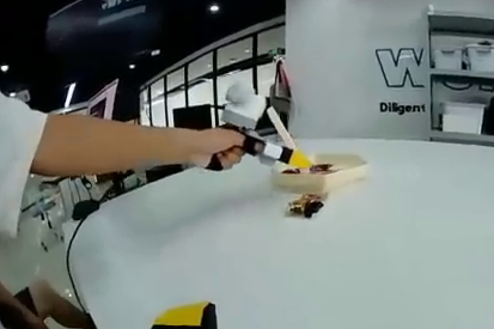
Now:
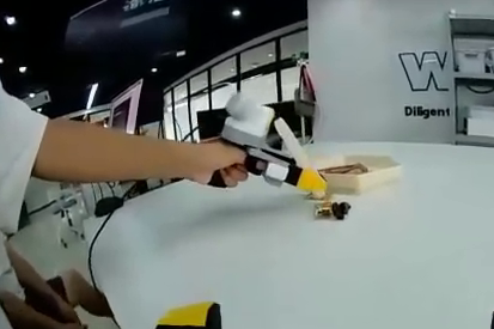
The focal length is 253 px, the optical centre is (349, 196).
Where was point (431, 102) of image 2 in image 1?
[406, 98]
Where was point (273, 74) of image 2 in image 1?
[249, 70]
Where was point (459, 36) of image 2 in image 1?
[437, 33]
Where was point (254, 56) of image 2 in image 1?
[231, 52]
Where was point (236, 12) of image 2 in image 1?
[214, 8]
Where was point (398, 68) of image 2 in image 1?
[375, 64]
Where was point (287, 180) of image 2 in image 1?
moved
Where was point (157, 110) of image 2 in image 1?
[133, 108]
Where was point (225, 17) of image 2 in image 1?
[203, 13]
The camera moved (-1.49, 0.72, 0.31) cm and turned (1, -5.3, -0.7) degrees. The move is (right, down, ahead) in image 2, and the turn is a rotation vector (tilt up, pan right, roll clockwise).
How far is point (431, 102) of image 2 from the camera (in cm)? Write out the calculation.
In image 1: (406, 98)
Lens distortion: too large to triangulate
Depth ≈ 244.6 cm
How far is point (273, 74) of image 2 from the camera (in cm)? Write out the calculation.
In image 1: (249, 70)
Lens distortion: too large to triangulate
Depth ≈ 346.8 cm
